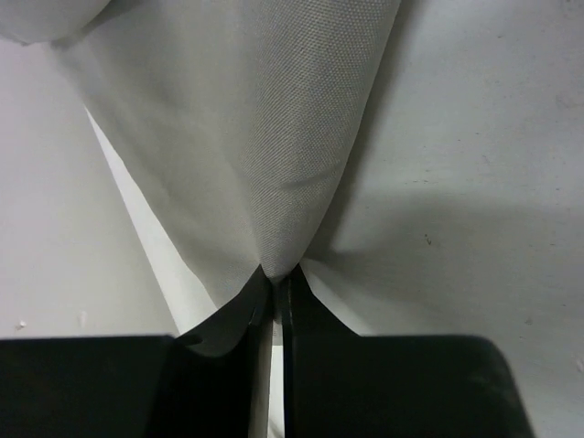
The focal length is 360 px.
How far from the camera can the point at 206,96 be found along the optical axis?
0.485 ft

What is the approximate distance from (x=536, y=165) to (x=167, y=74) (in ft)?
0.518

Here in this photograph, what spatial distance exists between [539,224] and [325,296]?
86 mm

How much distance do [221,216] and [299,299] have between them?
87 mm

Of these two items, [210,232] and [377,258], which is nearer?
[377,258]

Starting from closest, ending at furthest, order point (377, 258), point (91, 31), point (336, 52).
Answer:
point (336, 52) < point (377, 258) < point (91, 31)

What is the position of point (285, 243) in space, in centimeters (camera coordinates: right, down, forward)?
(-0.2, 0.9, 12.9)

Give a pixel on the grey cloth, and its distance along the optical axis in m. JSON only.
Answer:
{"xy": [292, 119], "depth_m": 0.107}

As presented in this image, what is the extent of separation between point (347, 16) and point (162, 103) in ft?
0.425

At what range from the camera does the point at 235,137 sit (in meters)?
0.135

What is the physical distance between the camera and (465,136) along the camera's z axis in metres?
0.079

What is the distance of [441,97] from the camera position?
80 mm

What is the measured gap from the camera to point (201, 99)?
0.497ft

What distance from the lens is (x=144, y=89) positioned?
0.198 m

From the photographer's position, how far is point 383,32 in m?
0.085

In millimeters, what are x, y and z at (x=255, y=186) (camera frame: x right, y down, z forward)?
(-13, -12, 130)

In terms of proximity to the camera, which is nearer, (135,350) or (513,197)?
(135,350)

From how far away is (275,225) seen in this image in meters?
0.127
